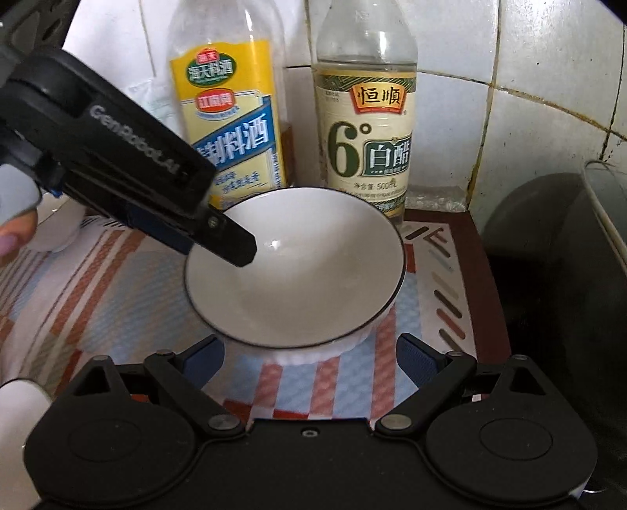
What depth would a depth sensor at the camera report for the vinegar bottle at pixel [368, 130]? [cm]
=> Approx. 15.5 centimetres
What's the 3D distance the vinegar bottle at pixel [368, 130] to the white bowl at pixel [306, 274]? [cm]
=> Approx. 9.4 centimetres
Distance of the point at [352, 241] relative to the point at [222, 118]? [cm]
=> Approx. 11.6 centimetres
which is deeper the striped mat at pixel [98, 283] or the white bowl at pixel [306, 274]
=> The striped mat
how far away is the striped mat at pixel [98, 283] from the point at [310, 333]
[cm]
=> Approx. 22.0 centimetres
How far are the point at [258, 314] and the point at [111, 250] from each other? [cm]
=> Approx. 21.3 centimetres
